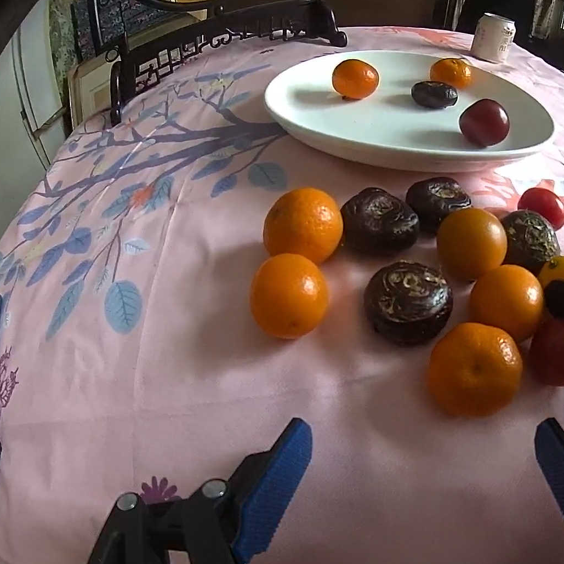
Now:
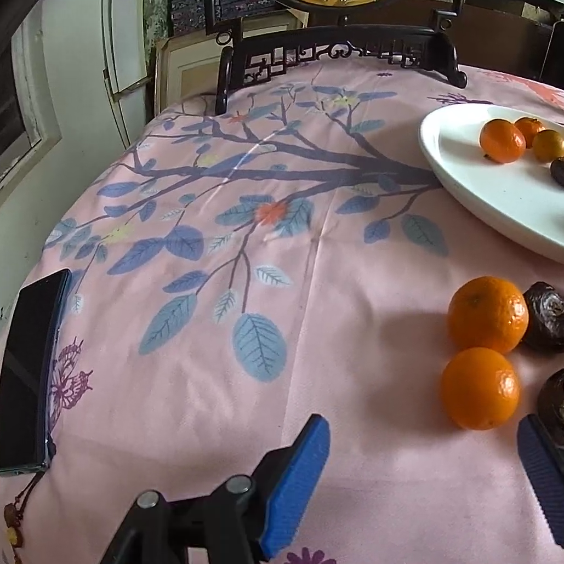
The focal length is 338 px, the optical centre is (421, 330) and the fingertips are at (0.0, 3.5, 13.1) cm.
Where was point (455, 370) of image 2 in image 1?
[257, 282]
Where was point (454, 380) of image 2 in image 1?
[254, 288]
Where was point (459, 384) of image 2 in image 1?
[260, 293]
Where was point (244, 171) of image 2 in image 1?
[127, 168]
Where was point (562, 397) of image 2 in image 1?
[381, 290]
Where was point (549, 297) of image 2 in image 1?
[375, 198]
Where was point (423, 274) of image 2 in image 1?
[261, 210]
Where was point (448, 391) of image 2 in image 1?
[254, 303]
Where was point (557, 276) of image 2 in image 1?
[401, 184]
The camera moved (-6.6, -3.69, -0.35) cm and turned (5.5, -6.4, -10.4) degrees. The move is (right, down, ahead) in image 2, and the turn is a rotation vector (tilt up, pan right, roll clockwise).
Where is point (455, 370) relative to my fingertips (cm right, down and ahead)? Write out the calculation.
Same point in image 1: (257, 282)
Lens distortion: too large to triangulate
Estimated depth ≈ 14.3 cm
Right of the camera = (x - centre x) × depth / focal length = (455 - 421) × 14.3 / 338 = 1.4 cm
Down from the camera = (y - centre y) × depth / focal length = (370 - 330) × 14.3 / 338 = 1.7 cm
Offset = (right, down, depth) - fingertips = (1.4, 1.7, 14.3) - (0.0, 3.5, 13.1) = (1.4, -1.8, 1.2) cm
Is that point where the fingertips would close? no
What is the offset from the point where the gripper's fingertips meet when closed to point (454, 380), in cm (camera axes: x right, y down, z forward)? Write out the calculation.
Same point in image 1: (254, 288)
Lens distortion: too large to triangulate
Estimated depth ≈ 14.1 cm
Right of the camera = (x - centre x) × depth / focal length = (454 - 421) × 14.1 / 338 = 1.4 cm
Down from the camera = (y - centre y) × depth / focal length = (380 - 330) × 14.1 / 338 = 2.1 cm
Offset = (right, down, depth) - fingertips = (1.4, 2.1, 14.1) - (0.0, 3.5, 13.1) = (1.4, -1.4, 1.0) cm
Is that point where the fingertips would close? maybe
